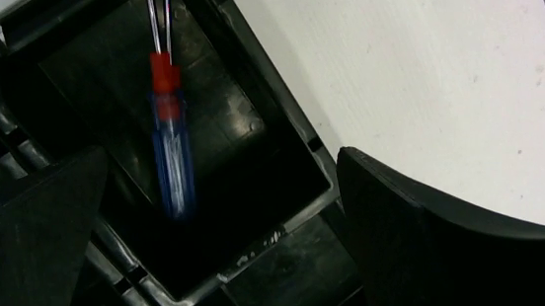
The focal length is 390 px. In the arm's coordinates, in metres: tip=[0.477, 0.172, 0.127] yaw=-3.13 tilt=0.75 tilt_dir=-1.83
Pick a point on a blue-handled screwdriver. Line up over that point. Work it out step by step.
Blue-handled screwdriver: at (168, 150)
Going straight down, the gripper lands at: (186, 109)
Error right in the picture: about -0.015 m
Error up in the picture: about -0.019 m
Picture right, in the arm's axes = (cos(yaw), sin(yaw)) = (cos(-3.13), sin(-3.13)) = (-1.000, -0.012)
Picture up, in the arm's axes = (-sin(yaw), cos(yaw)) = (0.012, -1.000)
Move = error right * picture right + error up * picture up = -0.015 * (-1.000, -0.012) + (-0.019) * (0.012, -1.000) = (0.015, 0.019) m
Target = tip + move = (0.477, 0.172) + (0.015, 0.019) = (0.492, 0.191) m
Length of the move = sqrt(0.015^2 + 0.019^2) = 0.024 m
Lined up to begin with (within 0.02 m)? 0.024 >= 0.02, so no
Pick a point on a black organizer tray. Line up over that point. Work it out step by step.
Black organizer tray: at (263, 83)
Going straight down, the gripper lands at: (186, 109)
Error right in the picture: about 0.029 m
Error up in the picture: about 0.023 m
Picture right, in the arm's axes = (cos(yaw), sin(yaw)) = (cos(-3.13), sin(-3.13)) = (-1.000, -0.012)
Picture up, in the arm's axes = (-sin(yaw), cos(yaw)) = (0.012, -1.000)
Move = error right * picture right + error up * picture up = 0.029 * (-1.000, -0.012) + 0.023 * (0.012, -1.000) = (-0.029, -0.023) m
Target = tip + move = (0.477, 0.172) + (-0.029, -0.023) = (0.448, 0.149) m
Length of the move = sqrt((-0.029)^2 + (-0.023)^2) = 0.037 m
Lined up to begin with (within 0.02 m)? 0.037 >= 0.02, so no
